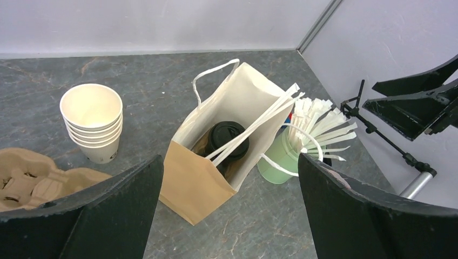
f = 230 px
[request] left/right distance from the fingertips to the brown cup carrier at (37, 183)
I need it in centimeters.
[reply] The side-to-side move that centers the gripper on the brown cup carrier at (37, 183) is 34.9 cm left.
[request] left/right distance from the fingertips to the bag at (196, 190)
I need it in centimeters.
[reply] The side-to-side move that centers the gripper on the bag at (196, 190) is 5.4 cm left.
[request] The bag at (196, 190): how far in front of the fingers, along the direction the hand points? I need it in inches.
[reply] Ignoring sideways offset, the bag at (196, 190) is ahead of the fingertips along the gripper's axis by 3.1 in.
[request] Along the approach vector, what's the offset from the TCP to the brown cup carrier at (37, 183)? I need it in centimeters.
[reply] Ignoring sideways offset, the brown cup carrier at (37, 183) is ahead of the fingertips along the gripper's axis by 11.2 cm.
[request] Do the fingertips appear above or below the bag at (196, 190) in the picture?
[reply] In the picture, the fingertips are above the bag at (196, 190).
